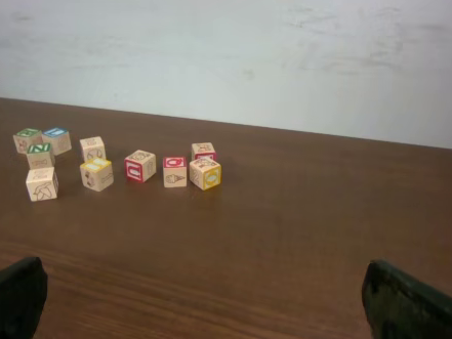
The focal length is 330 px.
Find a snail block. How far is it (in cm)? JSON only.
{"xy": [175, 165], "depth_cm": 43.8}
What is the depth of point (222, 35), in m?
0.566
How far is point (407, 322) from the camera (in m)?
0.076
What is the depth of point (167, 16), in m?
0.574
